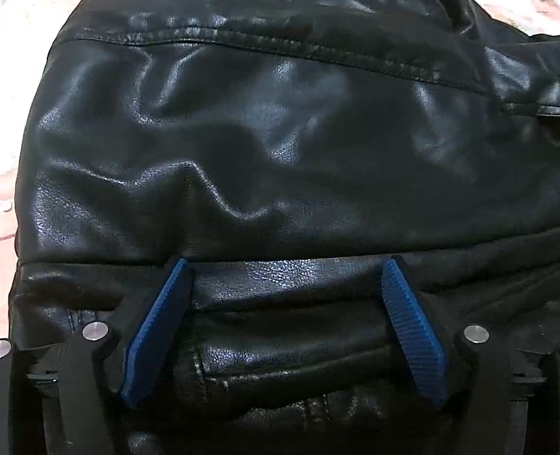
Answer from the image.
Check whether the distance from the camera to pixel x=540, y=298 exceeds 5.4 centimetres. Yes.
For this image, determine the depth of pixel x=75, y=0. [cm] 22
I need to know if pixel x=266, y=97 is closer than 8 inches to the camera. Yes.
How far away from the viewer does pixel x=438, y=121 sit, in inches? 6
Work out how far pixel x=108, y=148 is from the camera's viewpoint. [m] 0.11
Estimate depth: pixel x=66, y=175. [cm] 11
